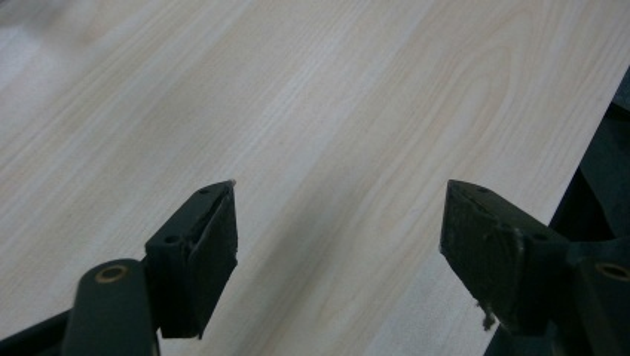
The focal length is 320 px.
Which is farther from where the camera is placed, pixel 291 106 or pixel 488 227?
pixel 291 106

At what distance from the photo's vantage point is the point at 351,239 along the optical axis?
0.15 m

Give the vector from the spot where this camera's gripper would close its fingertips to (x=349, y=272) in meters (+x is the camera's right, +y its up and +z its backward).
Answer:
(0.006, -0.036, -0.032)

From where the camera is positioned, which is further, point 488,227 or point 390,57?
point 390,57

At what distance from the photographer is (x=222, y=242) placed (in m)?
0.09

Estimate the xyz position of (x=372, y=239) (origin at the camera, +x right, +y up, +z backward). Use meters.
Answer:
(0.027, -0.029, -0.149)

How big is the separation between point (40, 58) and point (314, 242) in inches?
6.61

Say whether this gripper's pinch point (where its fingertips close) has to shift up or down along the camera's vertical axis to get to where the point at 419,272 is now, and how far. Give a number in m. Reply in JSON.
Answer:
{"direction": "down", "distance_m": 0.037}

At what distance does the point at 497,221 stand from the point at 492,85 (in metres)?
0.13

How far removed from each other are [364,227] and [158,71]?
0.428 ft

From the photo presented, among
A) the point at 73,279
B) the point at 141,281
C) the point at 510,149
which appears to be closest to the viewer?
the point at 141,281

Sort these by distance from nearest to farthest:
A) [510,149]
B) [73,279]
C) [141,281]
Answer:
[141,281]
[73,279]
[510,149]

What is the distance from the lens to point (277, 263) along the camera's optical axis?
5.69 inches

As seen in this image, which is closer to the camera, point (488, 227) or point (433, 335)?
point (488, 227)

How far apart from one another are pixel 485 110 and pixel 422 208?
0.06 metres

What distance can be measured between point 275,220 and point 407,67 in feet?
0.35

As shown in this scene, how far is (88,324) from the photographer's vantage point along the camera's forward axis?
5.3 cm

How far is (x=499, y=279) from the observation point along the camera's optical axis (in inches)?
2.84

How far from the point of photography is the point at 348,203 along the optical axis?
152 mm

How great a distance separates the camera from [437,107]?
166 mm

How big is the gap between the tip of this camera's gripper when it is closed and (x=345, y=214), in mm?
40

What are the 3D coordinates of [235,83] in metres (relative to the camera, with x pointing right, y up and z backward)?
(-0.040, 0.048, -0.165)

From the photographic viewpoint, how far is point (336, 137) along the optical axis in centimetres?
16.0

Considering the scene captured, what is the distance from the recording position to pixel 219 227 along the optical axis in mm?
84

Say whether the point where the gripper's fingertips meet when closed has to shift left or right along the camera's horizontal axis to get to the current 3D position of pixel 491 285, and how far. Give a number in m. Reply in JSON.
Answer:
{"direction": "right", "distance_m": 0.031}

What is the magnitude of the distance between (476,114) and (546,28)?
73 mm

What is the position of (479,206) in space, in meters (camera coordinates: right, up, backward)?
(0.042, -0.007, -0.081)
